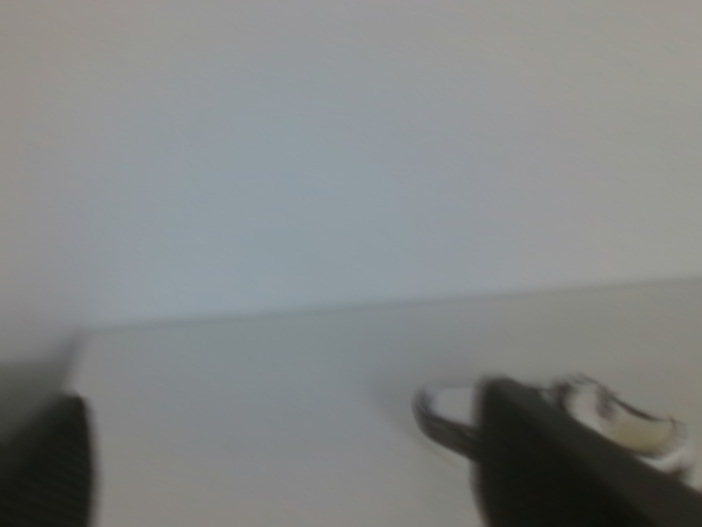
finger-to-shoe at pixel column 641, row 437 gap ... 38.2 centimeters.
